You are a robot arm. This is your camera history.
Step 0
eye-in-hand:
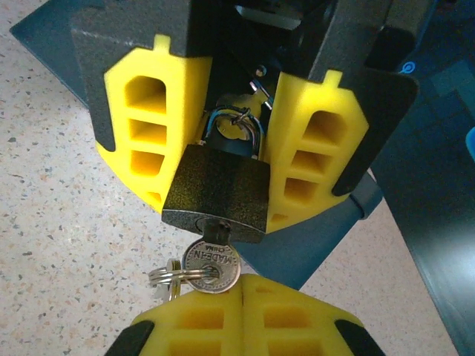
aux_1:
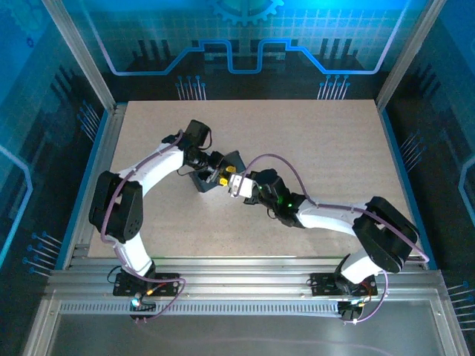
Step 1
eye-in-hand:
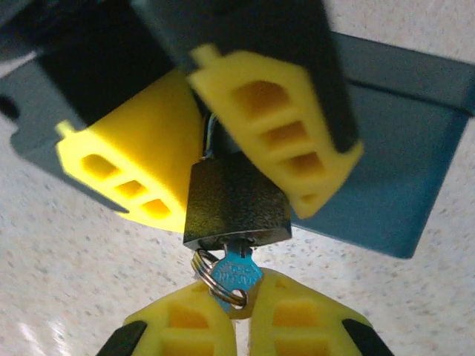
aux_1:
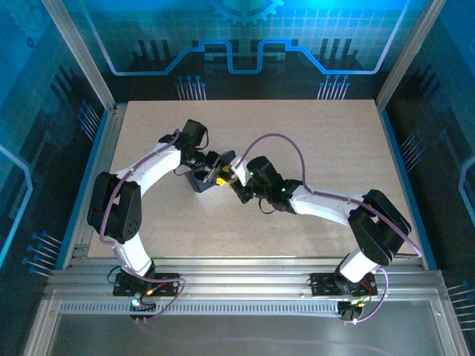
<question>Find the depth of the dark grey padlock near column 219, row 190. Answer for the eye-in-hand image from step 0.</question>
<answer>3.0 inches</answer>
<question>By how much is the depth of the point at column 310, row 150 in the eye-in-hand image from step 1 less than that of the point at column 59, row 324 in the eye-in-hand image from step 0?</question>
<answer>3.9 inches</answer>
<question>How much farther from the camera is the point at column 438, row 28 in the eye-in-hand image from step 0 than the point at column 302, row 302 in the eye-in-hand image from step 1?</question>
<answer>14.3 inches</answer>
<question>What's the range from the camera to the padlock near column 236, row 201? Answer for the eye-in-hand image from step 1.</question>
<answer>3.0 inches</answer>
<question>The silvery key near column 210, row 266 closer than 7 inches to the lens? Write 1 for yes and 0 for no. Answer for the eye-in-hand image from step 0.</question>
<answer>1</answer>
